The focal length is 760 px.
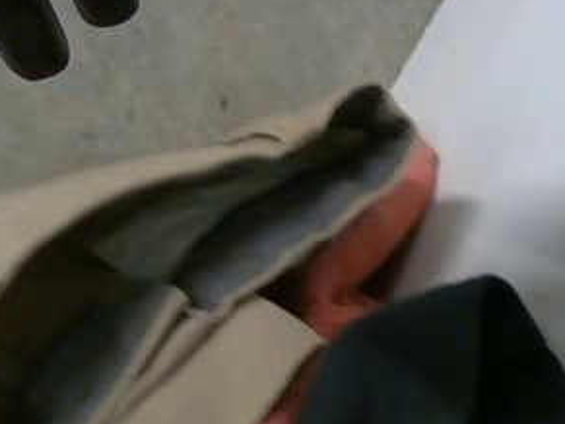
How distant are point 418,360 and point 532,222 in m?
0.094

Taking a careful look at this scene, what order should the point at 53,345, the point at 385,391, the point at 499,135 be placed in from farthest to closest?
the point at 499,135
the point at 53,345
the point at 385,391

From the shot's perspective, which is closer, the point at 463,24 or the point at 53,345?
the point at 53,345

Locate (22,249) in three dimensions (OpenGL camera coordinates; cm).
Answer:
(-7.2, -1.1, -21.6)

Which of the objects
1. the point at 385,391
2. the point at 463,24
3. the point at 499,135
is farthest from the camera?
the point at 463,24

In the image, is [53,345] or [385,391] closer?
[385,391]

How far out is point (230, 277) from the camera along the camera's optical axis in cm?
25.8

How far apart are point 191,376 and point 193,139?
1.114ft

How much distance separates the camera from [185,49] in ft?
1.794

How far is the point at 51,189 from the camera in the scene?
0.241 m

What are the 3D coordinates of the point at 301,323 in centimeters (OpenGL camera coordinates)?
(0.7, -3.7, -24.9)

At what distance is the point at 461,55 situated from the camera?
0.455 m

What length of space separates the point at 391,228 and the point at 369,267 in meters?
0.023

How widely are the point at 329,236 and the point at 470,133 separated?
0.138m

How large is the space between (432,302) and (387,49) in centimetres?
39.2

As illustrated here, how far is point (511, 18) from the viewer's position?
1.333 ft

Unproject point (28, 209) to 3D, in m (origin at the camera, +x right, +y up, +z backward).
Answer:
(-0.075, 0.001, -0.232)

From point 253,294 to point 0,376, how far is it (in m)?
0.086

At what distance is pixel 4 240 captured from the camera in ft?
0.726

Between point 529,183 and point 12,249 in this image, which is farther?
point 529,183

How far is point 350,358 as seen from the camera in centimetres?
21.7

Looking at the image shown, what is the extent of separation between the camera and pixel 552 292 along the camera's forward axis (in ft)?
0.768

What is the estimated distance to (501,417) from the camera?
0.185m
